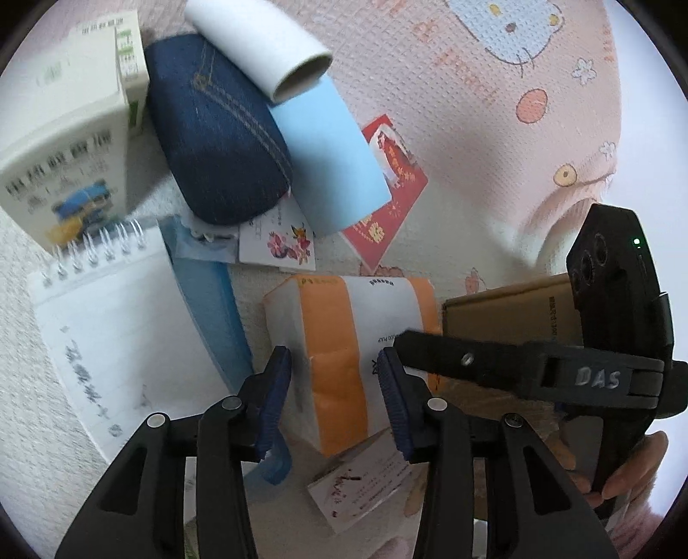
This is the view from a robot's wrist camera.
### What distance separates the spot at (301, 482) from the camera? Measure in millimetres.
128 mm

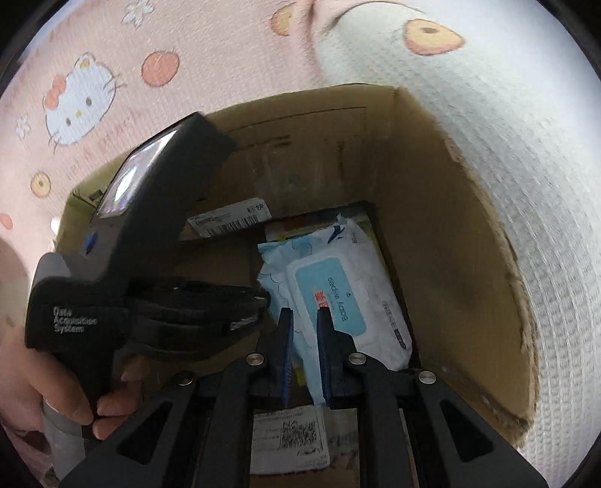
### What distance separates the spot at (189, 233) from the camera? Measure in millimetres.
231 mm

